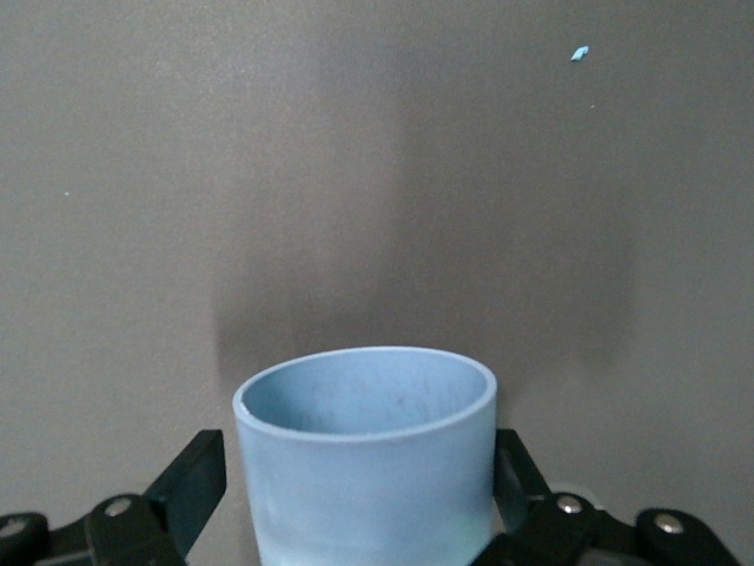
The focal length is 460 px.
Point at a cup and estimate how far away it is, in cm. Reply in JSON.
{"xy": [368, 442], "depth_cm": 10.7}
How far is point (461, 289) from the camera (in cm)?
17.7
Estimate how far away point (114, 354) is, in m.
0.176
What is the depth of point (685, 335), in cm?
17.8
